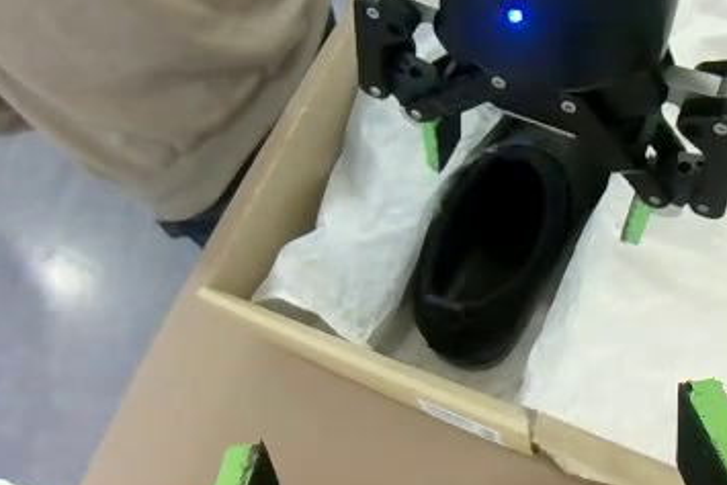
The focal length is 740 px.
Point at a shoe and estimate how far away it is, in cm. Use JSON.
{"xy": [527, 191], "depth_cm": 47.1}
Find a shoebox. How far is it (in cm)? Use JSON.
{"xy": [277, 205], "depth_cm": 48.9}
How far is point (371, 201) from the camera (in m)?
0.466
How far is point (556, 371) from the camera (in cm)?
37.0
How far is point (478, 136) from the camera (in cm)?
49.1
